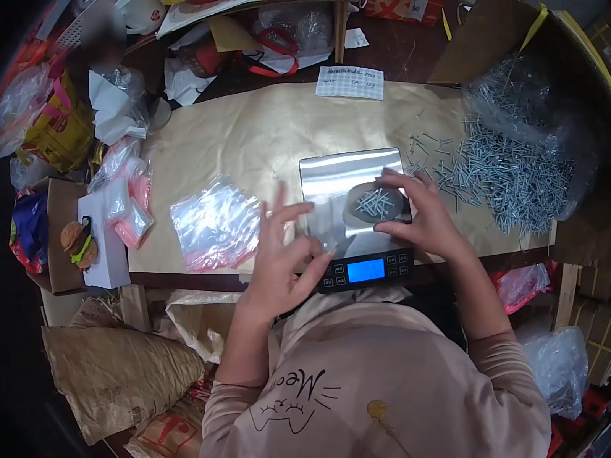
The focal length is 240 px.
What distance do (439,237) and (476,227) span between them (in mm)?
191

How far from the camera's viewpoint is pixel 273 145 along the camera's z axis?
1.300 feet

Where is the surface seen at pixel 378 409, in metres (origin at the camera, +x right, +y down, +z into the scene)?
(0.063, 0.170, 0.164)

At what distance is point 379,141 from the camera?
0.376 metres

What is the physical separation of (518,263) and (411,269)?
0.287 m

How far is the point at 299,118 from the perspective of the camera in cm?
39.0

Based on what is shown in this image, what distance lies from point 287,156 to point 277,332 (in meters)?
0.339

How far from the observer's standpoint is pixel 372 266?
36.6cm

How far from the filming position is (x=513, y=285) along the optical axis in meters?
0.503

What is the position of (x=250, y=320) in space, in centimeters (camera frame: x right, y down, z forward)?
(-6.7, 10.8, 26.0)

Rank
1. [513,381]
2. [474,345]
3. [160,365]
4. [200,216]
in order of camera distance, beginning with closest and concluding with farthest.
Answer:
[513,381], [474,345], [200,216], [160,365]

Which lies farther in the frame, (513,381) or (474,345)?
(474,345)

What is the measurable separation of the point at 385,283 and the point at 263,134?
34.0cm

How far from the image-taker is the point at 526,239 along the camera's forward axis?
34.2cm

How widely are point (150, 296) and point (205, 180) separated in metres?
0.481

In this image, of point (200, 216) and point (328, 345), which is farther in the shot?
point (200, 216)

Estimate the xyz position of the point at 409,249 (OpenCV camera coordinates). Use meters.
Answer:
(0.168, 0.034, 0.355)

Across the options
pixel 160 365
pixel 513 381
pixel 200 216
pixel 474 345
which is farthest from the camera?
pixel 160 365

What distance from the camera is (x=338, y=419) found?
0.161 m

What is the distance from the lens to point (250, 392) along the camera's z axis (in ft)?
0.910

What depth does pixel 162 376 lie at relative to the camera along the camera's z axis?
47.3 centimetres

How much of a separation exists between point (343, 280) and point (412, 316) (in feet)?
0.414
